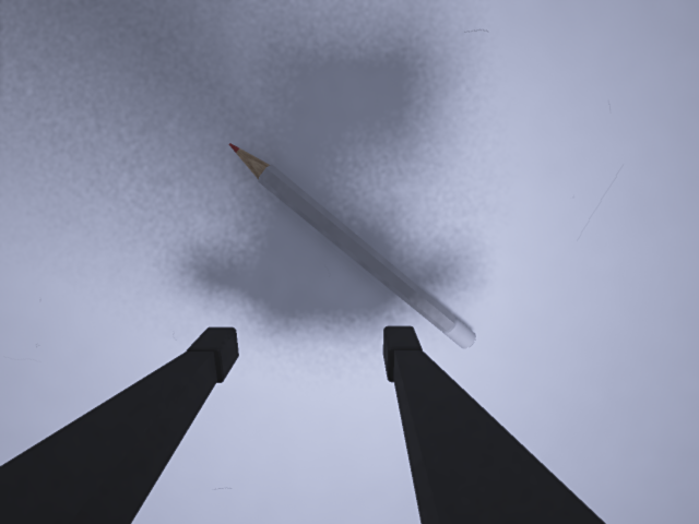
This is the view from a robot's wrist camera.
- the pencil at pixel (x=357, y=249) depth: 15 cm
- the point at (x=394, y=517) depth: 19 cm
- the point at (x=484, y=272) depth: 16 cm
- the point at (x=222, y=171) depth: 15 cm
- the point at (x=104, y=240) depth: 16 cm
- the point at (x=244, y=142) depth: 15 cm
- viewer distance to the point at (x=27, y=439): 17 cm
